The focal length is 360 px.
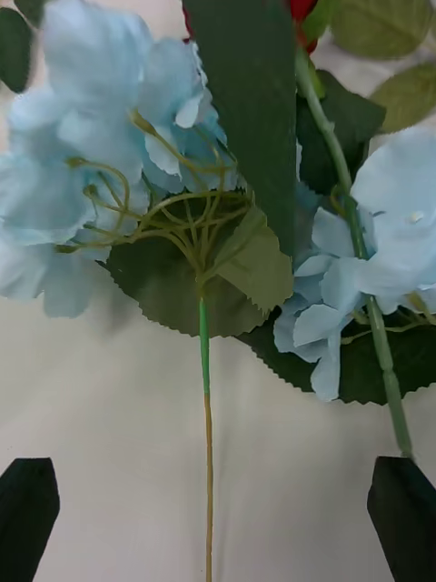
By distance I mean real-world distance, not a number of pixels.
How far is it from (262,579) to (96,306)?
0.542ft

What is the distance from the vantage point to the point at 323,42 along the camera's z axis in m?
0.223

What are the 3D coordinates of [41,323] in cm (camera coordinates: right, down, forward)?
(-9.5, 1.8, 19.4)

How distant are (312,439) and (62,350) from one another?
14.2cm

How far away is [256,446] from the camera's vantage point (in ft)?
0.615

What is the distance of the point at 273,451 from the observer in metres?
0.187

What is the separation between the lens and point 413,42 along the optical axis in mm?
206

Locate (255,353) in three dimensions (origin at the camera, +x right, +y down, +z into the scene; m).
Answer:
(0.022, 0.034, 0.194)

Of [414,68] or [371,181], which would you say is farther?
[414,68]

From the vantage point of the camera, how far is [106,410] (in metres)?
0.188

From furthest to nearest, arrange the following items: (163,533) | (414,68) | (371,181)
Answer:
(414,68), (163,533), (371,181)

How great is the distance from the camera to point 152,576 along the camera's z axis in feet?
0.581

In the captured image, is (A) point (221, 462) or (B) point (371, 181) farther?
(A) point (221, 462)

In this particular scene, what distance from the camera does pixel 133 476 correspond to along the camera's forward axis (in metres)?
0.184

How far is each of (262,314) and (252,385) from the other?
0.127 ft

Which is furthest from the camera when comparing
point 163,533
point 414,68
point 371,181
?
point 414,68

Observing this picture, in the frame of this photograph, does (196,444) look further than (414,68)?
No

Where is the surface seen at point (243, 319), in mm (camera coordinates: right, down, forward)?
(15, 16, 196)

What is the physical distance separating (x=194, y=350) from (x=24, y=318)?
95 mm

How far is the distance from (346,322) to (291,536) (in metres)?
0.116

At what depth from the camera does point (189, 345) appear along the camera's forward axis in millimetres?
194

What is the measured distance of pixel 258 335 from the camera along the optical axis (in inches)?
7.68
